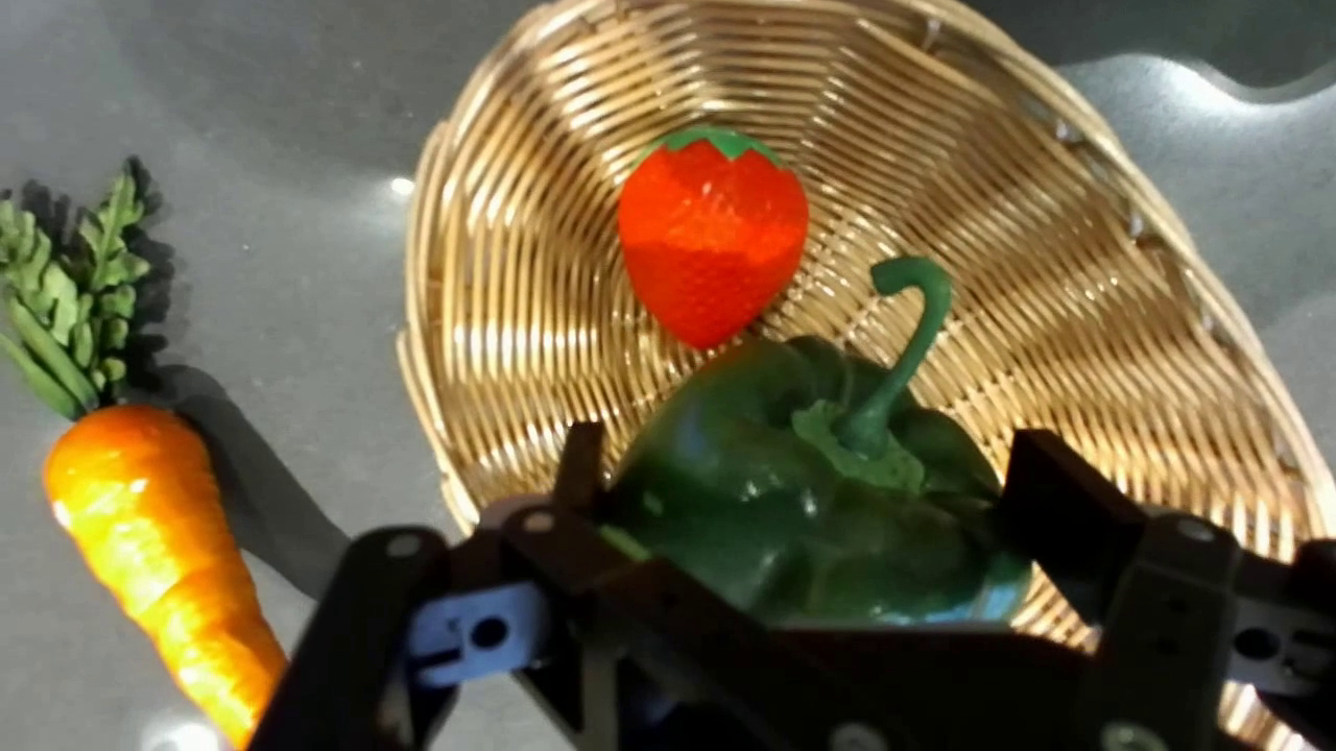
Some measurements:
I'd like the distance from the camera to the red strawberry.
Approx. 17.4 centimeters
Would you mind estimating how wide the red strawberry is?
Approx. 4.4 centimeters
How far back from the lens is the green pepper?
Approx. 13.5 centimeters
So how far away from us is the weaved bowl in this picture?
Approx. 18.7 centimeters
